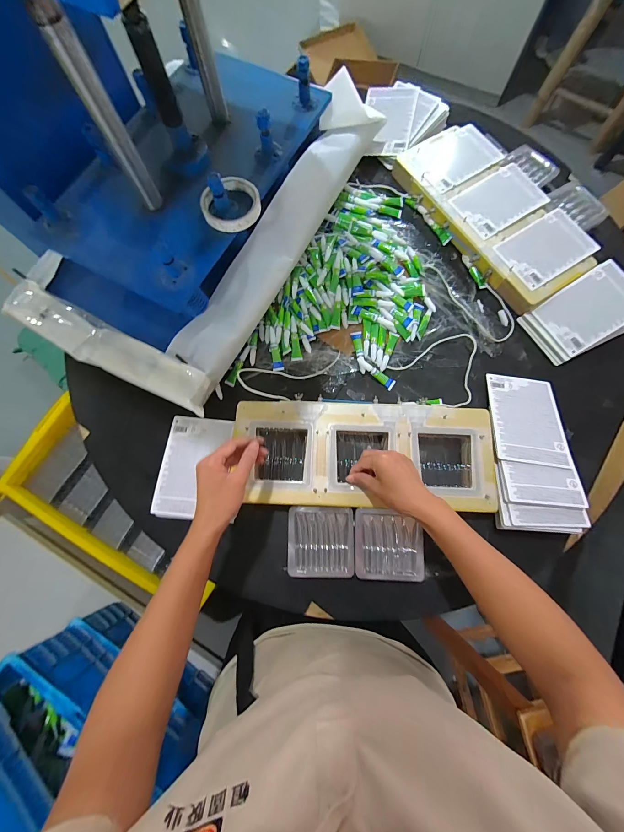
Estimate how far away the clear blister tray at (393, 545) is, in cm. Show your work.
Edges: (388, 510), (388, 581)
Physical size ≈ 11.1 cm
Apparent size = 581 - 510 = 71 px
Focal length ≈ 300 px
Distance from the camera = focal length * physical size / apparent size = 300 * 11.1 / 71 = 46.9 cm
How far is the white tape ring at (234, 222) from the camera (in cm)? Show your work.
Edges: (199, 204), (261, 204)
Physical size ≈ 9.6 cm
Apparent size = 261 - 199 = 62 px
Distance from the camera = focal length * physical size / apparent size = 300 * 9.6 / 62 = 46.5 cm
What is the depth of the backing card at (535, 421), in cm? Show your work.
Edges: (528, 379), (528, 463)
Physical size ≈ 14.5 cm
Apparent size = 463 - 379 = 84 px
Distance from the camera = focal length * physical size / apparent size = 300 * 14.5 / 84 = 51.8 cm
